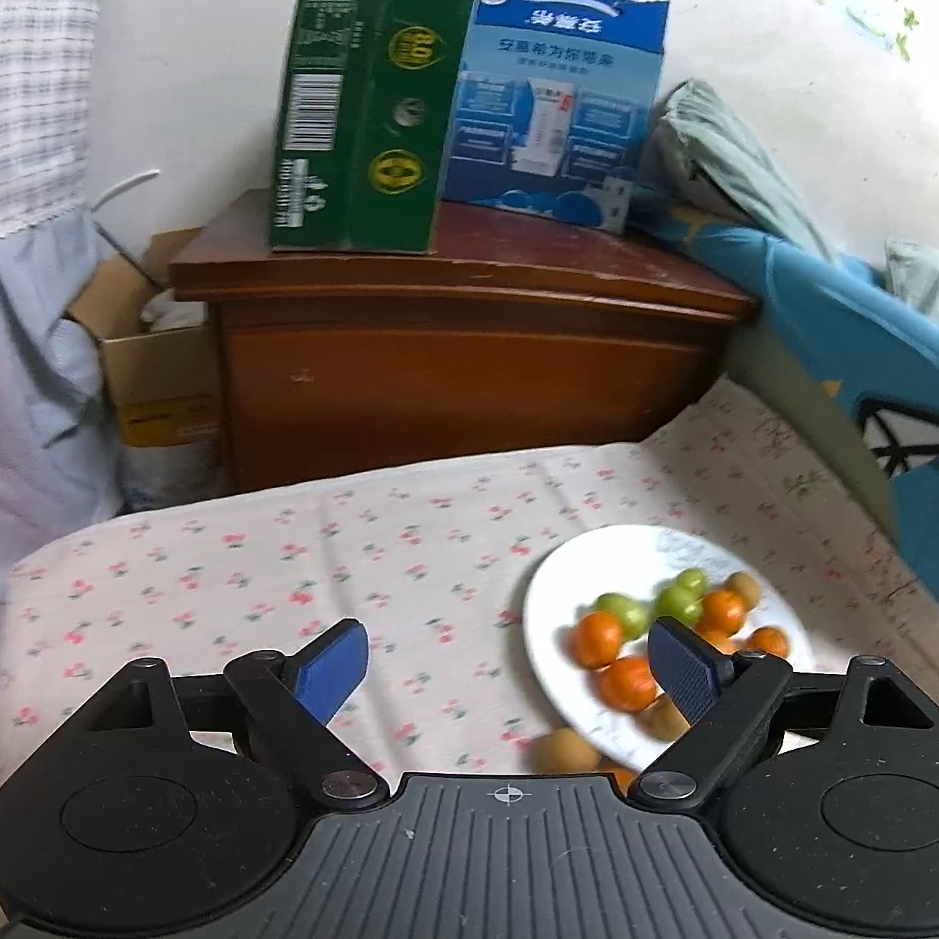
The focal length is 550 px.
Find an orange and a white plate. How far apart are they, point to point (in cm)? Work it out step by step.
Orange: pixel (595, 641), depth ≈ 29.5 cm
White plate: pixel (627, 559), depth ≈ 38.1 cm
Difference in the image plane ≈ 5.1 cm
Depth difference = 38.1 − 29.5 = 8.6 cm
Distance = √(difference in the image plane² + depth difference²) = √(5.1² + 8.6²) = 10.0 cm
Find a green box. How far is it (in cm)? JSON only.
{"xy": [373, 63], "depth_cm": 25.0}
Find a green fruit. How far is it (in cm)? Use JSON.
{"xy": [676, 602], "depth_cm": 33.1}
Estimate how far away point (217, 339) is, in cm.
34.6
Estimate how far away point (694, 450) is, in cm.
49.0
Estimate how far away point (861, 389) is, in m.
0.357
